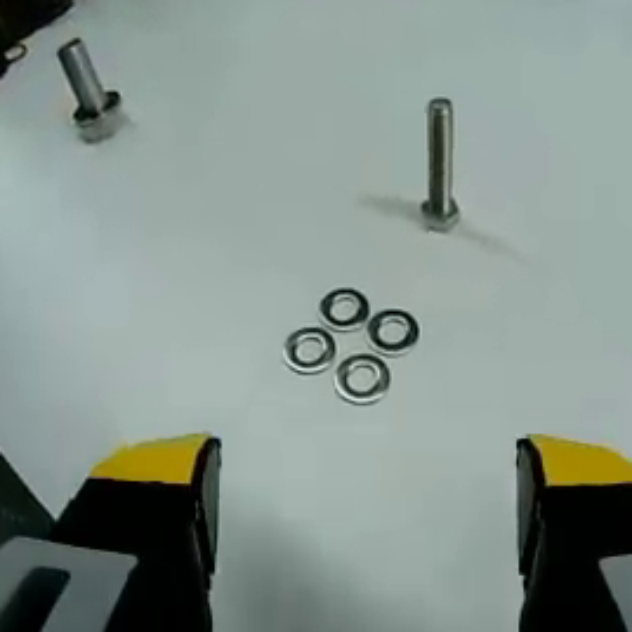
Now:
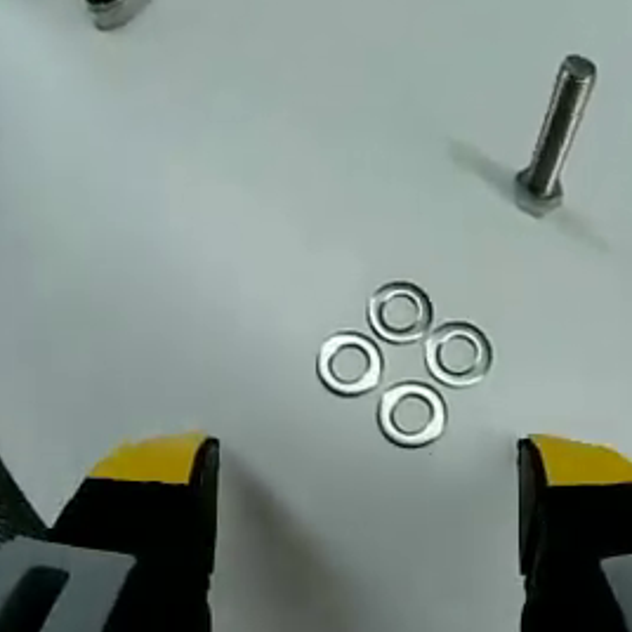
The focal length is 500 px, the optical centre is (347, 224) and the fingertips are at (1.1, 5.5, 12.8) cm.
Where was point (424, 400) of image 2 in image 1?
[370, 369]
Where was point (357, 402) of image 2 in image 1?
[317, 376]
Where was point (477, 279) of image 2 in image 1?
[399, 280]
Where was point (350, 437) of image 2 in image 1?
[314, 402]
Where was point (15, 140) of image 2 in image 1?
[18, 228]
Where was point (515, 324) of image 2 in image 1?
[433, 309]
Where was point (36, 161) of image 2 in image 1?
[39, 242]
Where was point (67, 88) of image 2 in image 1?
[62, 187]
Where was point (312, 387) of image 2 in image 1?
[280, 370]
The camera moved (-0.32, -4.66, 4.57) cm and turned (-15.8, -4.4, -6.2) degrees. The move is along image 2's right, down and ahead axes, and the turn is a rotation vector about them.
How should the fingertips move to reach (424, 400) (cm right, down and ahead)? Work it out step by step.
Match in image 1: (370, 369)
Lens distortion: small
Without the rotation = (370, 369) rotated by (15.8, 4.4, 6.2) degrees = (399, 231)
Shift in y = 231 − 400 = -169 px
Pixels from centre = 231 − 224 = 7 px
Depth = (focal length × move down − pixels from centre × move ahead) / shift = (500 × (-4.66) − 7 × 4.57) / (-169) = (-2330 − 31.99) / (-169) = -2361.99 / (-169) = 14.0 cm
Right of the camera ≈ 2.3 cm
Down from the camera ≈ 5.2 cm
From the fingertips = (right, down, depth) − fingertips = (2.3, 5.2, 14.0) − (1.1, 5.5, 12.8) = (1.2, -0.3, 1.2) cm
If I closed now, would that point be between the fingertips? maybe
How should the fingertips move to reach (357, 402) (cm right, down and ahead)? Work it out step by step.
Match in image 1: (317, 376)
Lens distortion: small
Without the rotation = (317, 376) rotated by (15.8, 4.4, 6.2) degrees = (348, 232)
Shift in y = 232 − 402 = -170 px
Pixels from centre = 232 − 224 = 8 px
Depth = (focal length × move down − pixels from centre × move ahead) / shift = (500 × (-4.66) − 8 × 4.57) / (-170) = (-2330 − 36.56) / (-170) = -2366.56 / (-170) = 13.9 cm
Right of the camera ≈ 0.3 cm
Down from the camera ≈ 5.2 cm
From the fingertips = (right, down, depth) − fingertips = (0.3, 5.2, 13.9) − (1.1, 5.5, 12.8) = (-0.8, -0.3, 1.1) cm
If I closed now, would that point be between the fingertips? maybe
